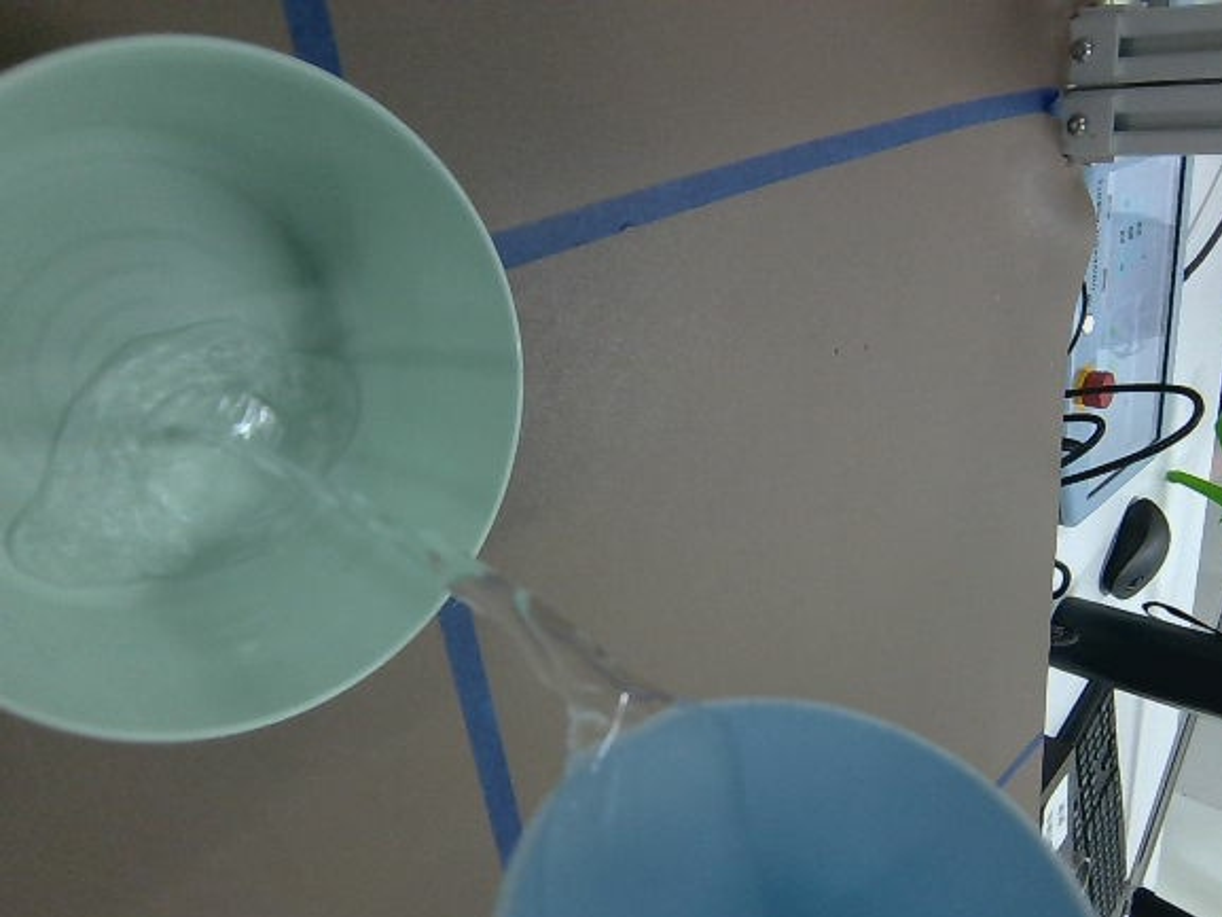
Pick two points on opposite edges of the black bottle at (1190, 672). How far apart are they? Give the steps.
Real span ≈ 7.4 cm
Edge pixels: (1180, 708), (1205, 627)
Span in pixels = √((1205 − 1180)² + (708 − 627)²) = 85 px
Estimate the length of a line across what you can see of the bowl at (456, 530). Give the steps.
Real span ≈ 12.0 cm
Edge pixels: (261, 49), (261, 727)
Span in pixels = 727 − 49 = 678 px
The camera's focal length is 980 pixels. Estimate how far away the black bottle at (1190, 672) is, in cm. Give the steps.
Depth = focal length × real span ÷ span in pixels = 980 × 7.4 ÷ 85 = 85.3 cm
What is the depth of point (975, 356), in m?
0.464
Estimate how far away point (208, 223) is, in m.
0.198
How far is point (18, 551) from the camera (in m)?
0.186
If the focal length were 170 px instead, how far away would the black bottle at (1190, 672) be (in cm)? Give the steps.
Depth = focal length × real span ÷ span in pixels = 170 × 7.4 ÷ 85 = 14.8 cm
